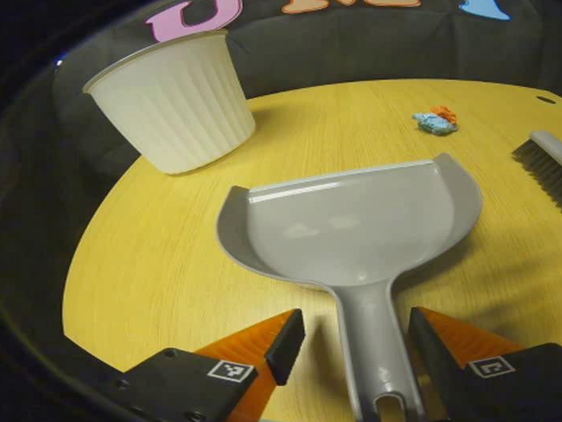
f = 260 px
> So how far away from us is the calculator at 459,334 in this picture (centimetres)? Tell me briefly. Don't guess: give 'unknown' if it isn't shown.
unknown
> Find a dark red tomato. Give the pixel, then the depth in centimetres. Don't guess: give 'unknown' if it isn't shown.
unknown
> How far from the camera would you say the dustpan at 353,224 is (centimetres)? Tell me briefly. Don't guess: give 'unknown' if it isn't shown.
Looks like 19.1 centimeters.
